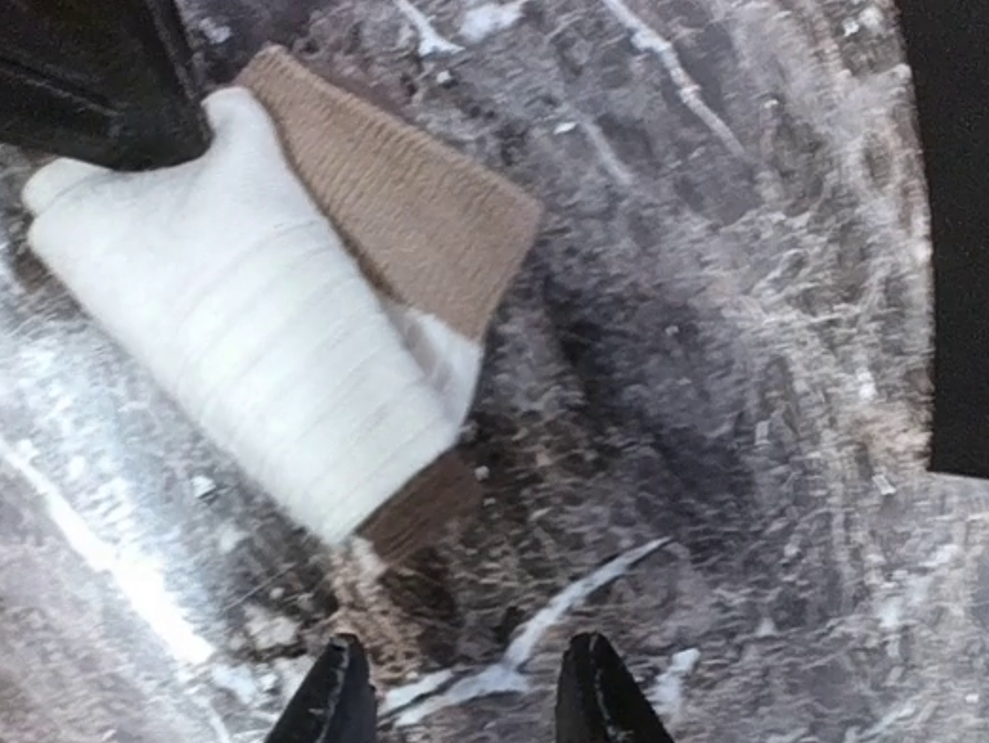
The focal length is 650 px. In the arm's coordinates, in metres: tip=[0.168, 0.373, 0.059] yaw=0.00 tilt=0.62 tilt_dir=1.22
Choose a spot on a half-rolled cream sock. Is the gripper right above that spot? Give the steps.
Half-rolled cream sock: pixel (209, 262)
Where the gripper would land: (413, 584)
Offset right in the image ~ -0.035 m
Offset up in the image ~ 0.056 m
Image right, in the arm's axes = (cos(yaw), sin(yaw)) = (cos(0.00), sin(0.00)) = (1.000, 0.000)
Image up, in the arm's axes = (-sin(yaw), cos(yaw)) = (0.000, 1.000)
Move = offset right * image right + offset up * image up = -0.035 * (1.000, 0.000) + 0.056 * (0.000, 1.000) = (-0.035, 0.056) m
New position = tip + move = (0.168, 0.373) + (-0.035, 0.056) = (0.133, 0.429) m
Length of the move = sqrt((-0.035)**2 + 0.056**2) = 0.066 m
Lined up (within 0.02 m)? 0.066 >= 0.02, so no
